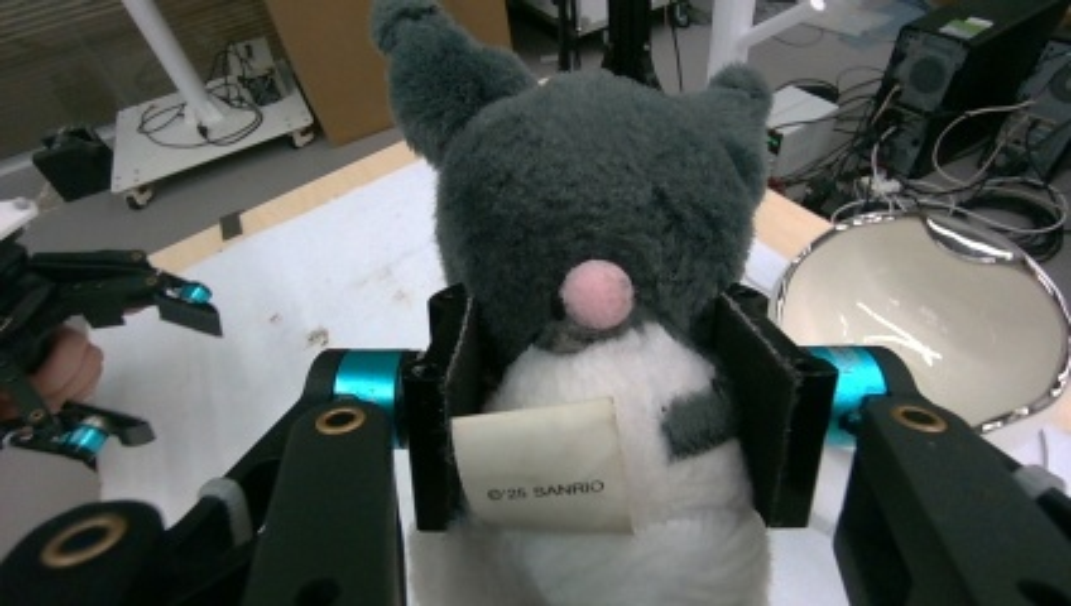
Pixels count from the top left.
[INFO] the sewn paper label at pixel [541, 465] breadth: 2.0cm
